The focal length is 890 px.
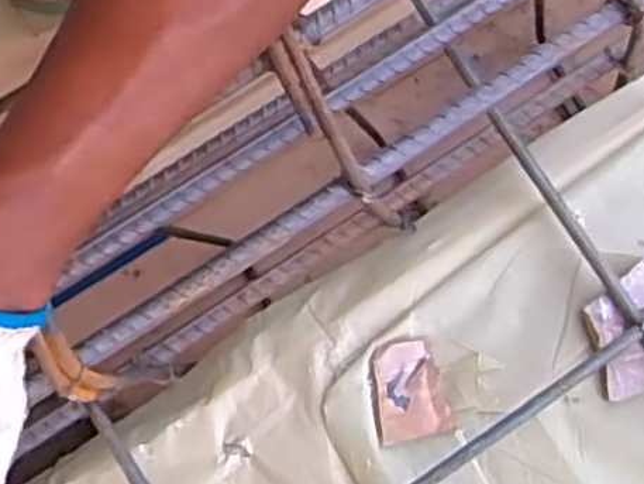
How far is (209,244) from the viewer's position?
652 mm

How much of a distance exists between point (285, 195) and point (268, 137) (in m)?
0.265

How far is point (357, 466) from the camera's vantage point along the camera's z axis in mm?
413

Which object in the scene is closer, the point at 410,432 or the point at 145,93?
the point at 145,93

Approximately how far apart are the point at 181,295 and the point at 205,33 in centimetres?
11.6

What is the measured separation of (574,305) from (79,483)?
0.825ft

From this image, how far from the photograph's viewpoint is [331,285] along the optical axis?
0.452m

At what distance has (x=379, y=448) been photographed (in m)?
0.412

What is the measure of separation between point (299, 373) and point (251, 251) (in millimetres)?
77

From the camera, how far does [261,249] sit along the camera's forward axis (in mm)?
386

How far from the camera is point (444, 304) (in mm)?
429

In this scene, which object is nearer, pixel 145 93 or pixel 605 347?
pixel 145 93

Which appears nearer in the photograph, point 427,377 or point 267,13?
point 267,13

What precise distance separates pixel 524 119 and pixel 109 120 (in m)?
0.214

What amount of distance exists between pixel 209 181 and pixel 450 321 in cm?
13.2

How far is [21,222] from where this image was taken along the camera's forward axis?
337mm

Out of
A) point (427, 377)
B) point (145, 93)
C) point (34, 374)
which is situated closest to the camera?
point (145, 93)

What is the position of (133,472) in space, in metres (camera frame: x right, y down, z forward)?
(-0.085, 0.105, 0.412)

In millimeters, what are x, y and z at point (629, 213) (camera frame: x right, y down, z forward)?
(154, -14, 433)

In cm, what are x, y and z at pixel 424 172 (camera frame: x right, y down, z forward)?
(5.2, -3.5, 44.8)

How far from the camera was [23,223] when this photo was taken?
33.7 centimetres

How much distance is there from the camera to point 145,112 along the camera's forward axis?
33.7cm

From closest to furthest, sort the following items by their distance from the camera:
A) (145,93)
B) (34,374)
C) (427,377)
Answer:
(145,93)
(34,374)
(427,377)
